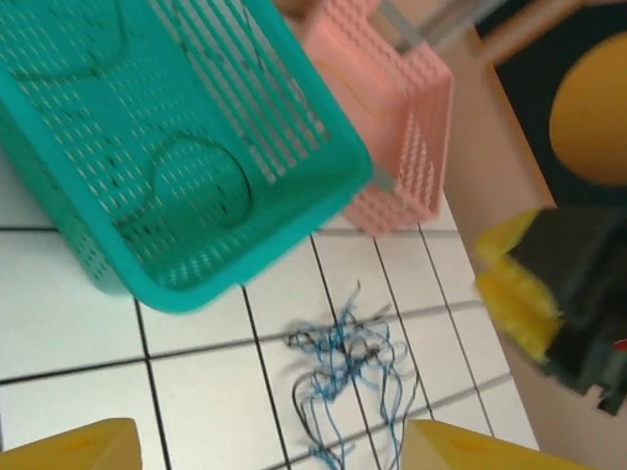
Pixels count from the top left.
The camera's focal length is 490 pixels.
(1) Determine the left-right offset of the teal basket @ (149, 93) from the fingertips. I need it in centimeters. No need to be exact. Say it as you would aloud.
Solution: Left eleven centimetres.
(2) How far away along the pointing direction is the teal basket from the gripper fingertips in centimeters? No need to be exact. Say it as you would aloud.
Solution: Thirty-nine centimetres.
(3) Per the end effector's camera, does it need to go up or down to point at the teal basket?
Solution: Up.
